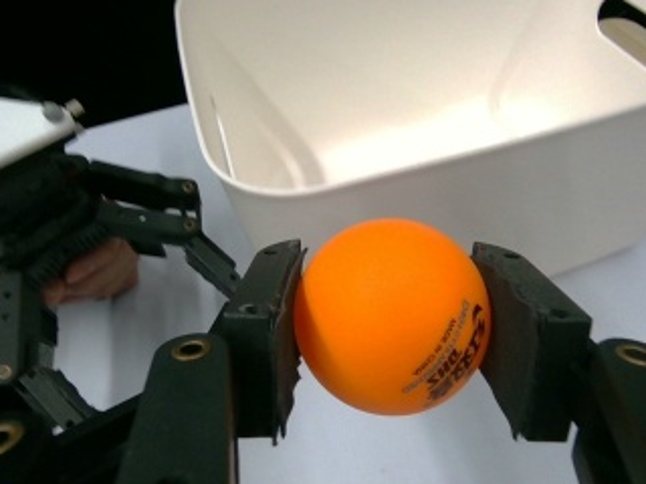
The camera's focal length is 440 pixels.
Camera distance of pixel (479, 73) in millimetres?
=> 337 mm
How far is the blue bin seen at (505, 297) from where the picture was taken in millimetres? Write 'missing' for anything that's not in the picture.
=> missing
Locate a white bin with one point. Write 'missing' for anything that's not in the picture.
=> (560, 190)
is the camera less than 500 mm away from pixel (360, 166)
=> Yes
